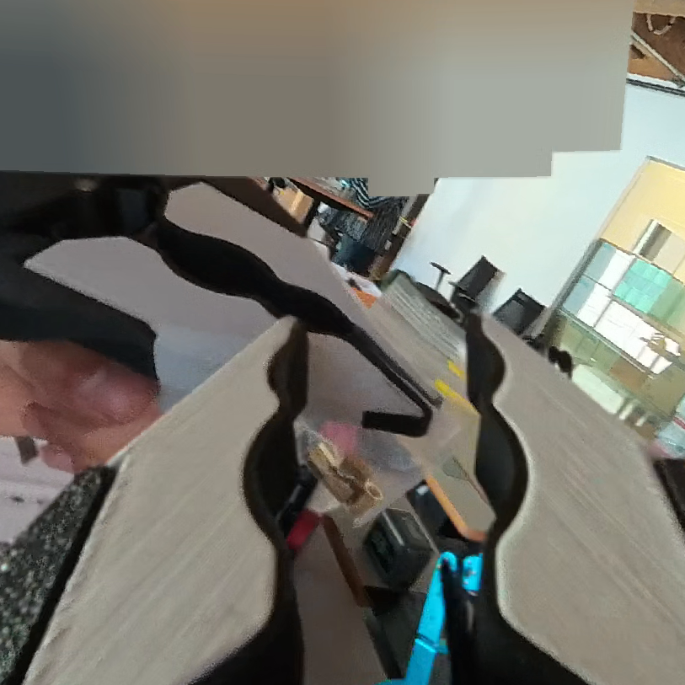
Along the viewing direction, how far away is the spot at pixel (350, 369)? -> 16.0 cm.
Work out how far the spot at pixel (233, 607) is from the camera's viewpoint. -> 7.2 cm.
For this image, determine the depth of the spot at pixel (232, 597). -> 7.4 cm.
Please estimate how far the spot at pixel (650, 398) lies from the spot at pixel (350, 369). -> 511.9 cm.
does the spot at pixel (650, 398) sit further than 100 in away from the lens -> Yes.
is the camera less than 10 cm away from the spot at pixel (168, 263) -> No.
